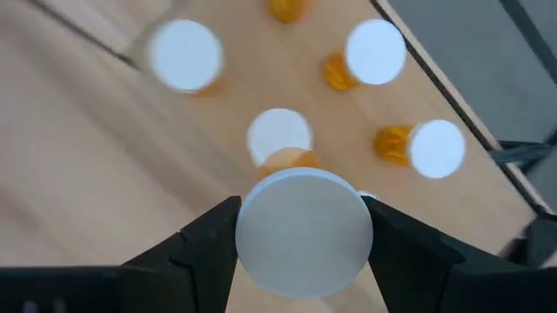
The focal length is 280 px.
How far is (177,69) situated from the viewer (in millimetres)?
186

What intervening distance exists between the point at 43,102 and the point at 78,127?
4.0 centimetres

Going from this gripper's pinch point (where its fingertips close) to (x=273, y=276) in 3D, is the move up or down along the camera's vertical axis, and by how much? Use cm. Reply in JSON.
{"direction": "down", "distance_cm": 2.0}

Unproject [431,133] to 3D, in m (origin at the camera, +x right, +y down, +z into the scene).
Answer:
(0.116, -0.019, 0.210)

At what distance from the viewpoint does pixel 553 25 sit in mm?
1288

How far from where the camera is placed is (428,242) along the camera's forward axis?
6.7 cm

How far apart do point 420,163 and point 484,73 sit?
1392mm

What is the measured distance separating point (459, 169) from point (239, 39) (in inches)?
10.13

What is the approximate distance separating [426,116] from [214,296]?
0.914ft

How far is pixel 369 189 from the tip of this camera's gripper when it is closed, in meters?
0.19

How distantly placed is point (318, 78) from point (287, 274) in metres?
0.21

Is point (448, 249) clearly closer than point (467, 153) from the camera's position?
Yes

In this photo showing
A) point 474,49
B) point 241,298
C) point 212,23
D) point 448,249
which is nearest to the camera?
point 448,249

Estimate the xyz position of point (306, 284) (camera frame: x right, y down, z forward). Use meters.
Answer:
(0.010, 0.041, 0.091)

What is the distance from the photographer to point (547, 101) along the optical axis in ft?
4.31

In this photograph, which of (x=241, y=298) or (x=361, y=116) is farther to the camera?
(x=241, y=298)

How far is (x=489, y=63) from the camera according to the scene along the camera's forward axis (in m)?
1.26

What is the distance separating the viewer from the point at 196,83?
189 mm

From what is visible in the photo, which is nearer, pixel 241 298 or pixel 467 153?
pixel 467 153

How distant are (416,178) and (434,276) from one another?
24.9 centimetres

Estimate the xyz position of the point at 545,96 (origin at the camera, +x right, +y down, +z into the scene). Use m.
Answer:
(1.264, -0.292, 1.310)

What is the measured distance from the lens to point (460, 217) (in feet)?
0.98

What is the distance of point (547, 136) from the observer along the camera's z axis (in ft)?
4.37

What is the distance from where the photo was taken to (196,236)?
2.80 inches

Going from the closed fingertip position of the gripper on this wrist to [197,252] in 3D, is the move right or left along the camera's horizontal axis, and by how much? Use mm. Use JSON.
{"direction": "left", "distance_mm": 28}

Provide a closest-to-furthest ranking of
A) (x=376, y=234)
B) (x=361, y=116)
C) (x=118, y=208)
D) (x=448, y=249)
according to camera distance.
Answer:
(x=448, y=249)
(x=376, y=234)
(x=361, y=116)
(x=118, y=208)

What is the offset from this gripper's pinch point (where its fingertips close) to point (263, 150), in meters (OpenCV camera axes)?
(-0.020, -0.024, 0.090)
